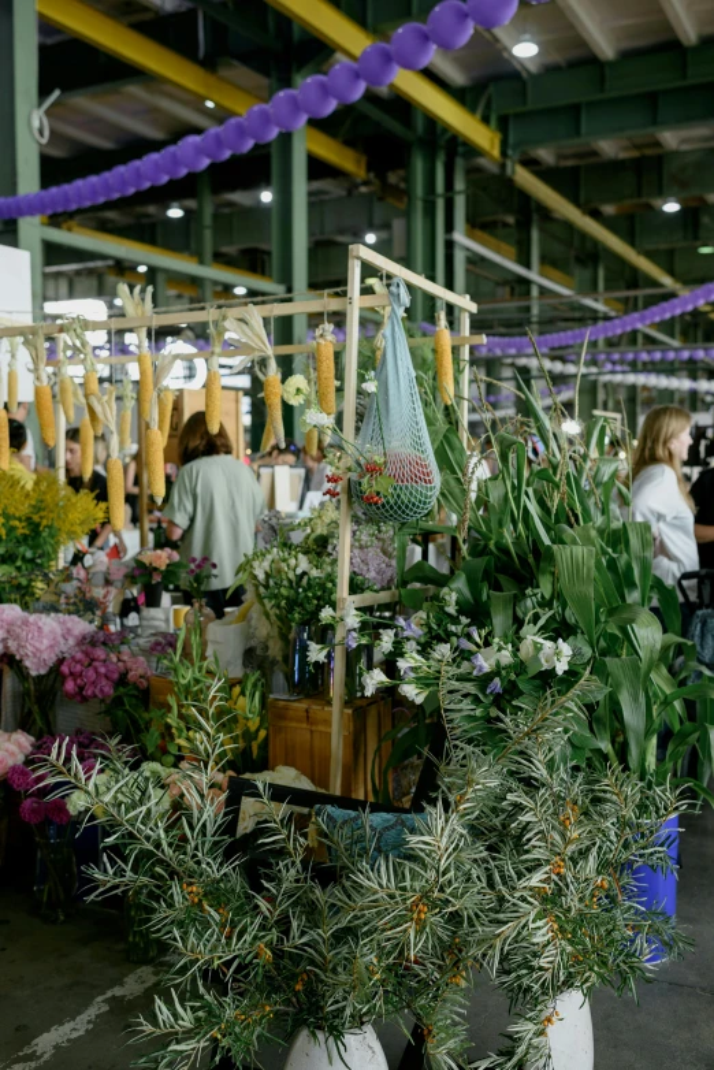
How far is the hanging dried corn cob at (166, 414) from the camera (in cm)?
294.7
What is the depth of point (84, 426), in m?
3.40
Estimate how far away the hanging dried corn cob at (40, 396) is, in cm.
304.3
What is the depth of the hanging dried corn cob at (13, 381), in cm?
326.8
